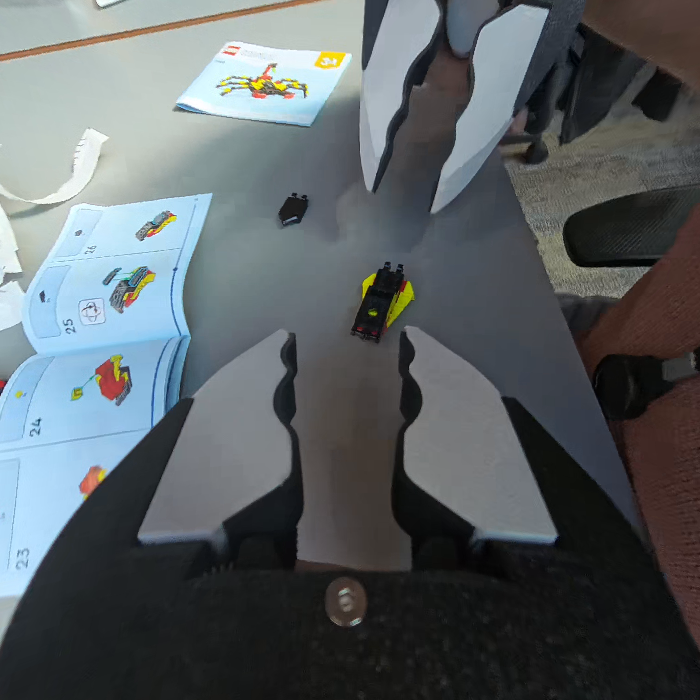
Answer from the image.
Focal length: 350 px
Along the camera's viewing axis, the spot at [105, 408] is 19.0 cm out.
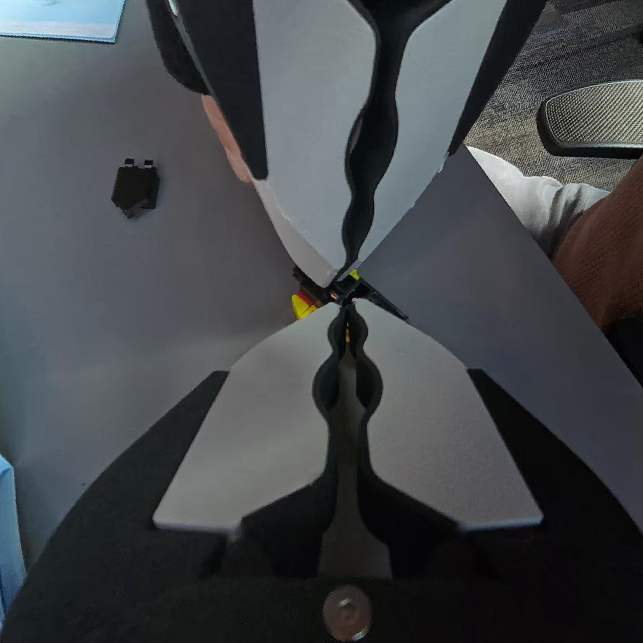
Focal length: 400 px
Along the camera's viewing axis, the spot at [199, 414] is 8.4 cm out.
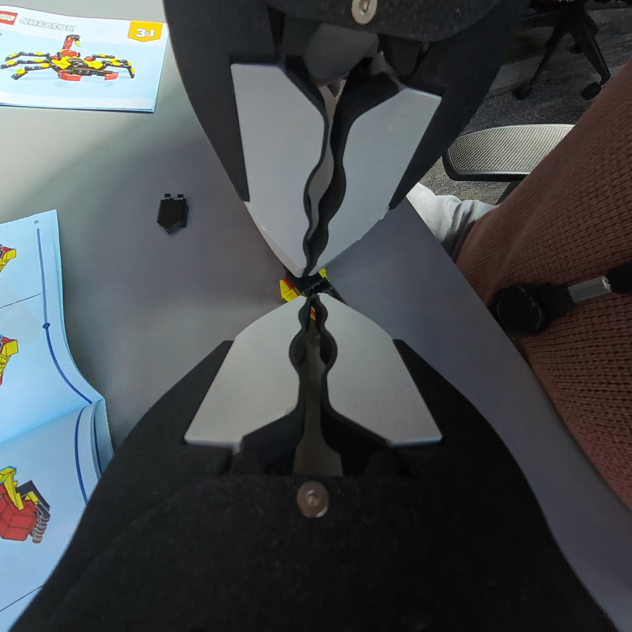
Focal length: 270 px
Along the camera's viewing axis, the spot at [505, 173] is 35.6 cm out.
